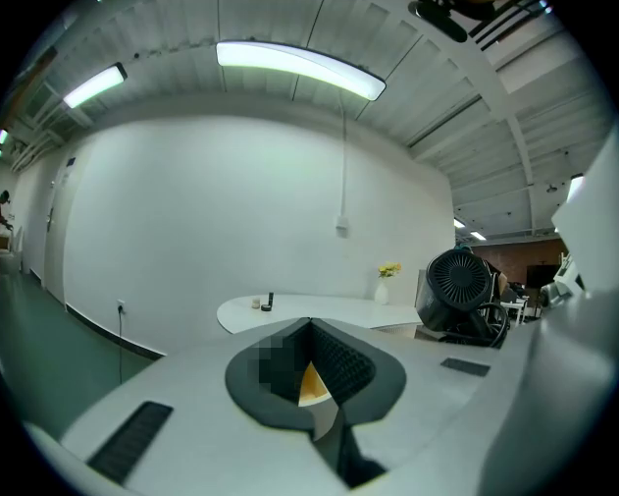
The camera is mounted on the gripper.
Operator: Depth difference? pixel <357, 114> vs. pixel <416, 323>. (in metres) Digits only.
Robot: 0.64
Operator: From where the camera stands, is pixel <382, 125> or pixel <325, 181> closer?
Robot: pixel <325, 181>
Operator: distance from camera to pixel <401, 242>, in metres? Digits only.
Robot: 1.32
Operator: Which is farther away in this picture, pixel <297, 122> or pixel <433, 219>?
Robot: pixel <433, 219>
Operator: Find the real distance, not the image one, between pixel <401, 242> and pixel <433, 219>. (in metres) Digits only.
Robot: 0.70
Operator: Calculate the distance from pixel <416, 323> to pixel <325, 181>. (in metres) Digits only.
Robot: 1.18
